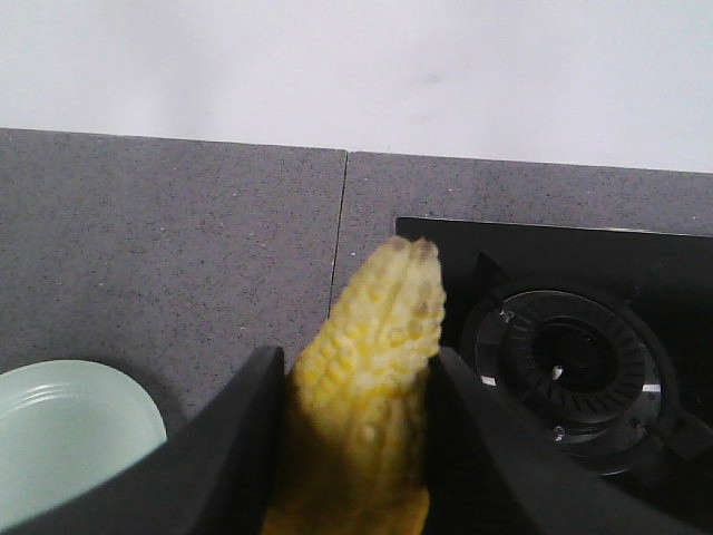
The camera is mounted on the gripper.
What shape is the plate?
The plate is round.
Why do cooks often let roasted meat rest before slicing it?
Resting helps the meat keep more of its juices when it is cut.
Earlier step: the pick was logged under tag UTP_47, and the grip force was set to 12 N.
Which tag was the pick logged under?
UTP_47
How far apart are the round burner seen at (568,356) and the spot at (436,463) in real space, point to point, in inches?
That's roughly 14.9 in.
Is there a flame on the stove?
No, there is no flame.
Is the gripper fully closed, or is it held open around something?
Held open around an object.
